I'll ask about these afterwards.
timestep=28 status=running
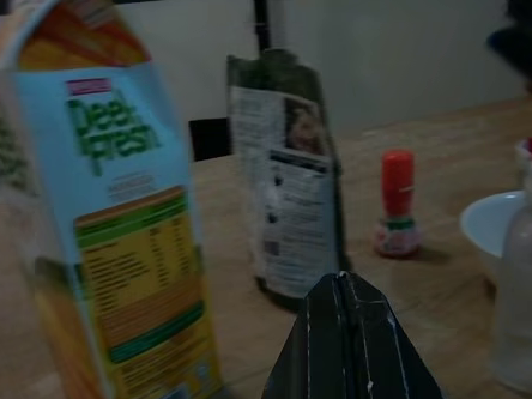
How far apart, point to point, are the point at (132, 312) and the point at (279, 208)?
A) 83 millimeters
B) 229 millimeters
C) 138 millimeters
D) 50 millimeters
C)
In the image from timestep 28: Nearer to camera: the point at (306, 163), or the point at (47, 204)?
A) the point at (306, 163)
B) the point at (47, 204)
B)
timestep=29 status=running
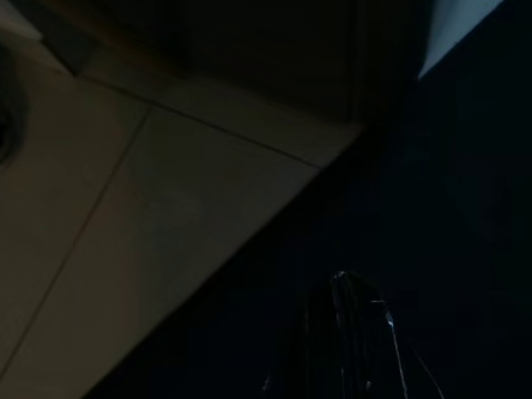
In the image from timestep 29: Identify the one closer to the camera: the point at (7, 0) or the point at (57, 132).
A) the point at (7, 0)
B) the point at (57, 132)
A)
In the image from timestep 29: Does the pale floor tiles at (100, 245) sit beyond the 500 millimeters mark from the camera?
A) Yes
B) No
A)
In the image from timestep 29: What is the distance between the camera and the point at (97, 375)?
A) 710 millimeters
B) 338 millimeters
A)
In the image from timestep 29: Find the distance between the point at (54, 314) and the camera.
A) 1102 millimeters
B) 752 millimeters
B)
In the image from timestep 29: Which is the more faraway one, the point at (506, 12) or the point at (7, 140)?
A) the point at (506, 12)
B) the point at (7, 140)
B)
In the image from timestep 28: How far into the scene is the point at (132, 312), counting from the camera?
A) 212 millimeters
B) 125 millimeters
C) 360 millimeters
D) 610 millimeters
A)
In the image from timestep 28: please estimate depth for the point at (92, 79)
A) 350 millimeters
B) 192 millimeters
B)
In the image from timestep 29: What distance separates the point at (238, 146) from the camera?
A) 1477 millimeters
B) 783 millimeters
B)
